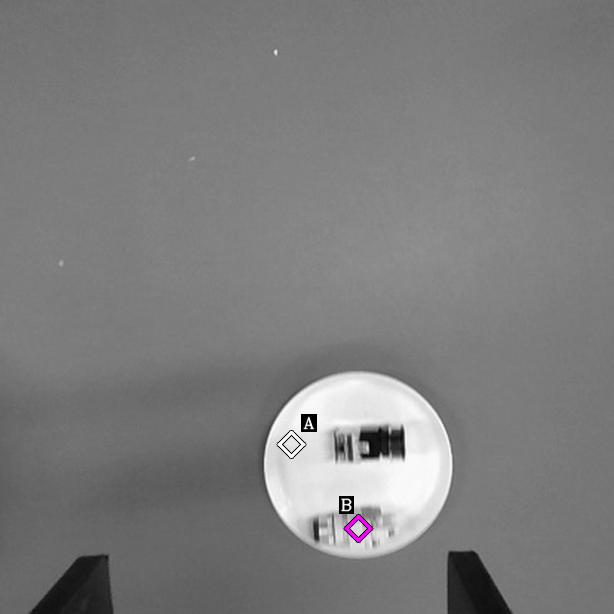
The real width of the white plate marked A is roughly 19 cm.
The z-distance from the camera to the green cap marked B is 56 cm.
